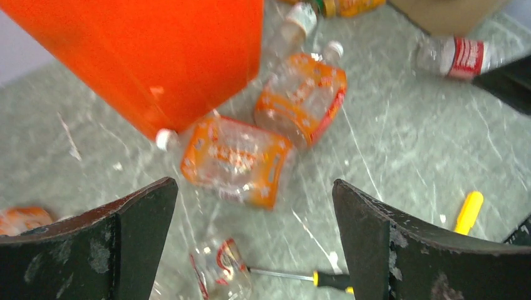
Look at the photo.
If the bottle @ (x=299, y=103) were picked up and set down at the orange bin @ (x=163, y=54), it would have traveled across the image to the left.
The bottle is the target; the vertical direction the orange bin @ (x=163, y=54) needs to travel in the image is down.
